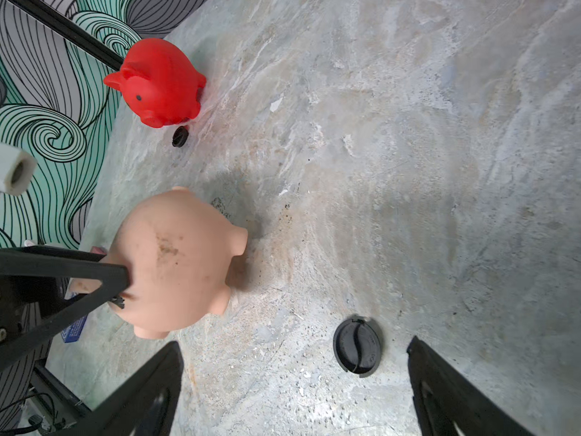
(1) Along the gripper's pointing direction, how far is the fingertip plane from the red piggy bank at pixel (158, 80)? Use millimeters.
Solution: 313
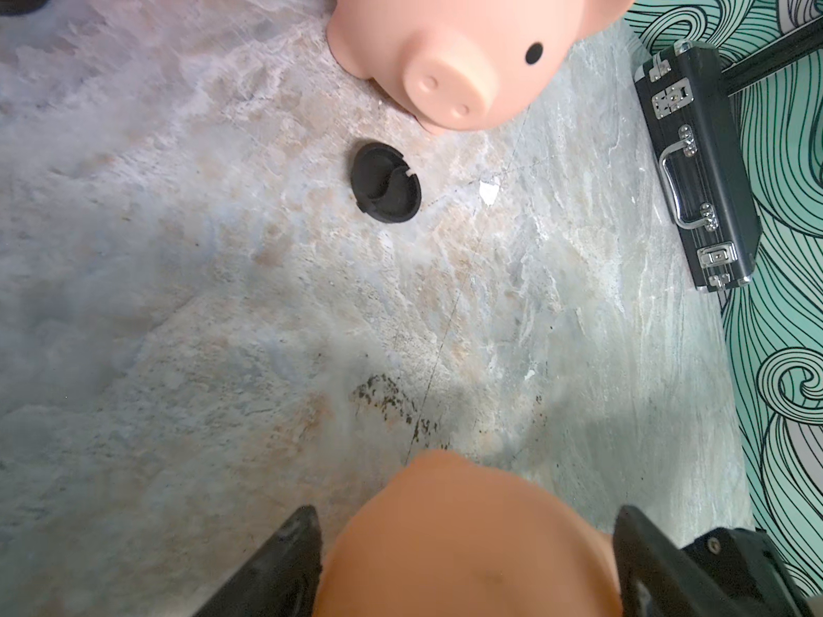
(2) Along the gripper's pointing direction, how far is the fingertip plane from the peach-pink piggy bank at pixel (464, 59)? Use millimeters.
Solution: 92
